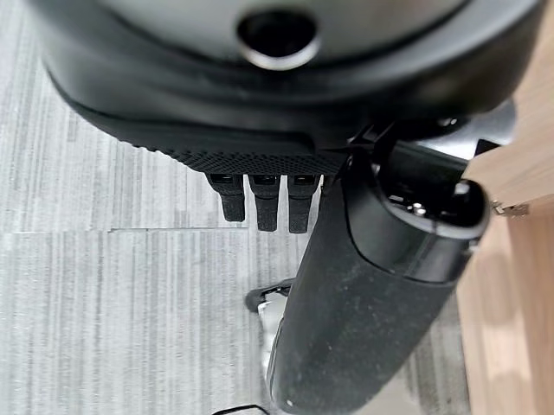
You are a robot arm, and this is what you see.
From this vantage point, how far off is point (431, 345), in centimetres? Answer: ~62.3 centimetres
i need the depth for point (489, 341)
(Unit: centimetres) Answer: ~57.6 centimetres
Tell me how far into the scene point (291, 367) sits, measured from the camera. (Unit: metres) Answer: ~0.088 metres
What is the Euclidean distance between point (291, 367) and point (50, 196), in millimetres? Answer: ~748 millimetres
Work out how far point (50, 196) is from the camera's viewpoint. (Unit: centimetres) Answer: ~59.6 centimetres
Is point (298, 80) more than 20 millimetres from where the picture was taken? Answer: Yep
